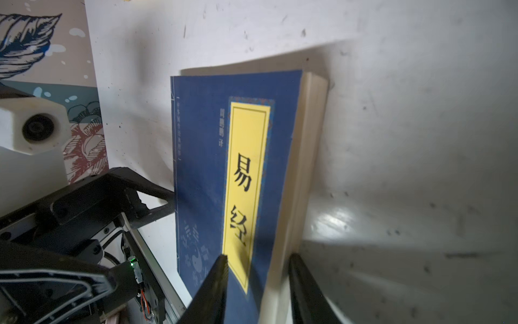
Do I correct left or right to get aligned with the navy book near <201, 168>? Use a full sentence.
Measured against the claw, the navy book near <201, 168> lies left.

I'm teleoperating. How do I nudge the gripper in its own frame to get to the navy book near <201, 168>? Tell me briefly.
Move 3.8 centimetres left, 2.4 centimetres up and 5.2 centimetres forward.

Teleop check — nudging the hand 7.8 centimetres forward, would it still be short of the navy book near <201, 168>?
no

